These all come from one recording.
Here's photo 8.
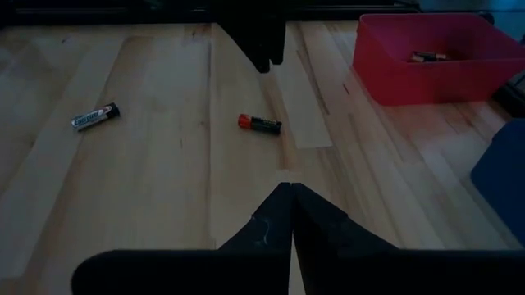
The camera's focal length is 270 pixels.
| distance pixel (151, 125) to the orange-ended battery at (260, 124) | 13 centimeters |
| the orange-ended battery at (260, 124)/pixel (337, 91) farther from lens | Pixel (337, 91) |
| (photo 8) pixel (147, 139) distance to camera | 29 centimeters |
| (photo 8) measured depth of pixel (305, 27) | 48 centimeters |
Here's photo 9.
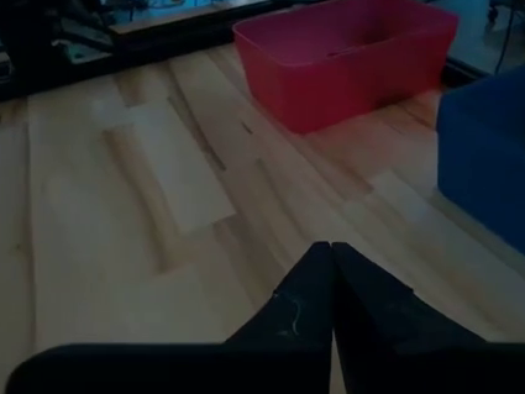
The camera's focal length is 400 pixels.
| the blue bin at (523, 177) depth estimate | 20 centimeters |
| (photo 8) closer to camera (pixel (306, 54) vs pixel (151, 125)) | Pixel (151, 125) |
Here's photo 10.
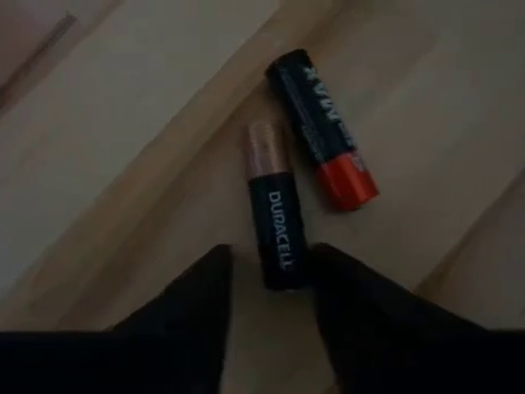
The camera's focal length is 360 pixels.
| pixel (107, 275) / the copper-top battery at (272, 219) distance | 5 centimeters |
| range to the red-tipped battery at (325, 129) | 10 centimeters |
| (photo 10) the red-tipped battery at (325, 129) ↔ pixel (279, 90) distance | 2 centimeters |
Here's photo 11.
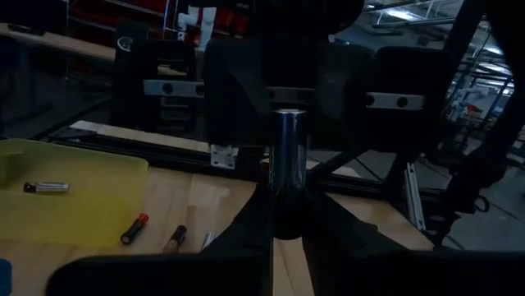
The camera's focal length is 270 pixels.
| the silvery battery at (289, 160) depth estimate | 10 centimeters |
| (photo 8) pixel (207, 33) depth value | 45 centimeters |
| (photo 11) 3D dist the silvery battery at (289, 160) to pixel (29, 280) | 31 centimeters |
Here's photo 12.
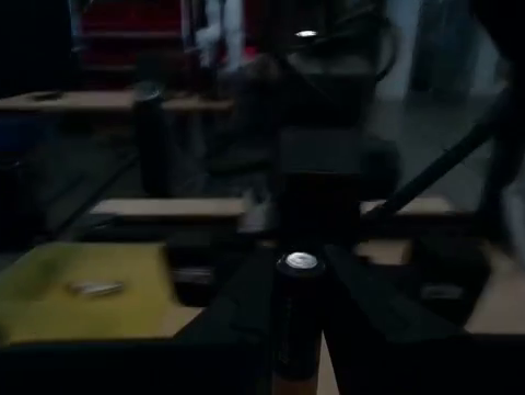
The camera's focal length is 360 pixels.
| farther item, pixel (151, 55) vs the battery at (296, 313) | Pixel (151, 55) |
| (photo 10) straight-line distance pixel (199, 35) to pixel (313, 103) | 5 centimeters |
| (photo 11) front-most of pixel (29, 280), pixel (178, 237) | Pixel (29, 280) |
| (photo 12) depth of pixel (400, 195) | 62 centimeters |
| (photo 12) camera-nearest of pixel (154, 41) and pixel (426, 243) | Pixel (426, 243) |
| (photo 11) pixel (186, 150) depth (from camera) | 60 centimeters |
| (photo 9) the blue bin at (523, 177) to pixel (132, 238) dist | 24 centimeters |
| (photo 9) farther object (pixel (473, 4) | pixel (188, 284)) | Pixel (473, 4) |
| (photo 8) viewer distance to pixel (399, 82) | 32 centimeters |
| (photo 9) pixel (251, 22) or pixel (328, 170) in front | Pixel (328, 170) |
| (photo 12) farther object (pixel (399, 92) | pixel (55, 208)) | Pixel (399, 92) |
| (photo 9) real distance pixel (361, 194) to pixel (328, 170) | 4 centimeters |
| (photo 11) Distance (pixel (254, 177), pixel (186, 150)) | 17 centimeters |
